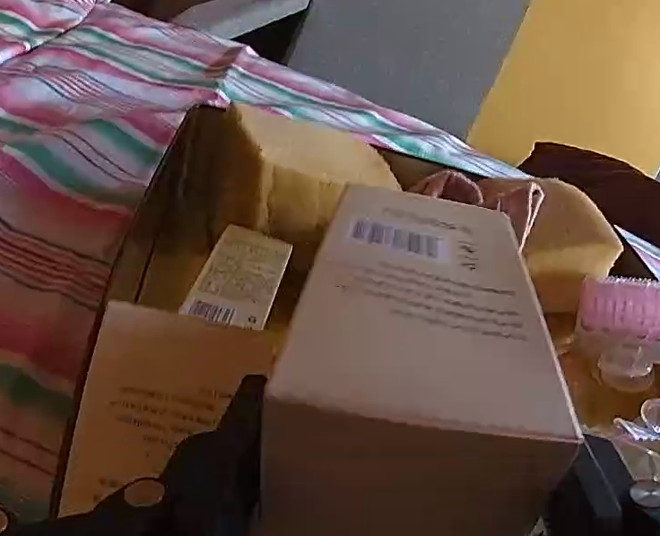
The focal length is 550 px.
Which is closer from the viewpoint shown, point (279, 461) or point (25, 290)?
point (279, 461)

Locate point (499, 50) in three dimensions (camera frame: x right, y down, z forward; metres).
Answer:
(0.302, -0.396, 0.913)

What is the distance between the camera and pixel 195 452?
0.086 metres

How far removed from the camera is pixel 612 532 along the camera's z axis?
0.065 m

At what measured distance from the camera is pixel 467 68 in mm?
938

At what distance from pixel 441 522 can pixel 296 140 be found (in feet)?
0.639

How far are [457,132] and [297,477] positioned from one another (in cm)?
97.5

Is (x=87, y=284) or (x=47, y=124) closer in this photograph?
(x=87, y=284)

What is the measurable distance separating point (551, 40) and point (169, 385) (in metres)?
0.980

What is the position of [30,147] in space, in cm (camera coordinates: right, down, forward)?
(-16.5, -6.2, 26.4)

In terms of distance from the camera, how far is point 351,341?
91 millimetres

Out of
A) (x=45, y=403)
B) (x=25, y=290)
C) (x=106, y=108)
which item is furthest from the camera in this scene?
(x=106, y=108)

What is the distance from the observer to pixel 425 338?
0.303ft

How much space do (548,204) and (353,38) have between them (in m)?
0.782

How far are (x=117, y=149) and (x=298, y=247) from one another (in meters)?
0.143

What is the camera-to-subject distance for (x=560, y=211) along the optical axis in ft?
0.932

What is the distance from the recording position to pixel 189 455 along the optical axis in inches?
3.37

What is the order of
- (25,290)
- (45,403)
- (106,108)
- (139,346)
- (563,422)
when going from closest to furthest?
(563,422), (139,346), (45,403), (25,290), (106,108)

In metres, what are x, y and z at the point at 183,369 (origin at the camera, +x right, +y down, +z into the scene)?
(-0.039, 0.027, 0.139)

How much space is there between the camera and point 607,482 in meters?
0.074

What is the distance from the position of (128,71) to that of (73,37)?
8.4 cm

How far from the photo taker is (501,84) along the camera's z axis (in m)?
0.935

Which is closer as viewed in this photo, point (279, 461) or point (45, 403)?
point (279, 461)
